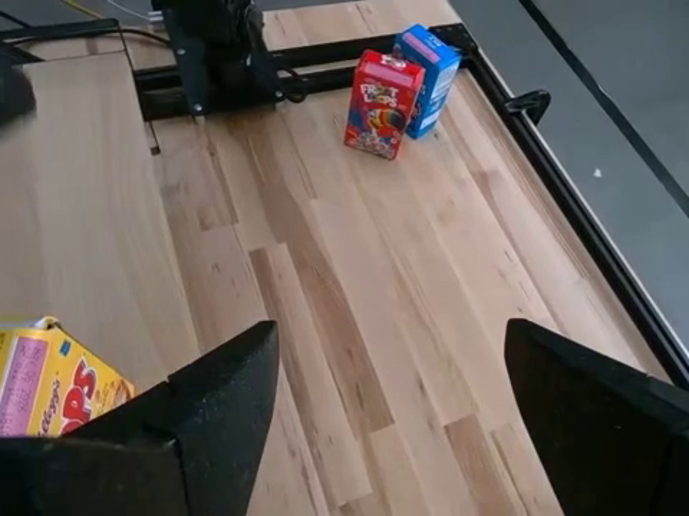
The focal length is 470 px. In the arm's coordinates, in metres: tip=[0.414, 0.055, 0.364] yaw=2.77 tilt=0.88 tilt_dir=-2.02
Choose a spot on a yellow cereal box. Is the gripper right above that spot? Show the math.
Yellow cereal box: at (39, 386)
Going straight down, the gripper lands at: (327, 477)
Offset right in the picture ≈ -0.135 m
Offset up in the picture ≈ 0.012 m
Picture right, in the arm's axes = (cos(yaw), sin(yaw)) = (cos(2.77), sin(2.77)) = (-0.932, 0.363)
Picture up, in the arm's axes = (-sin(yaw), cos(yaw)) = (-0.363, -0.932)
Move = offset right × picture right + offset up × picture up = -0.135 × (-0.932, 0.363) + 0.012 × (-0.363, -0.932) = (0.121, -0.060) m
Target = tip + move = (0.414, 0.055) + (0.121, -0.060) = (0.535, -0.005) m
Length of the move = √(0.121² + (-0.060)²) = 0.135 m
Lined up (within 0.02 m)? 0.135 ≥ 0.02, so no
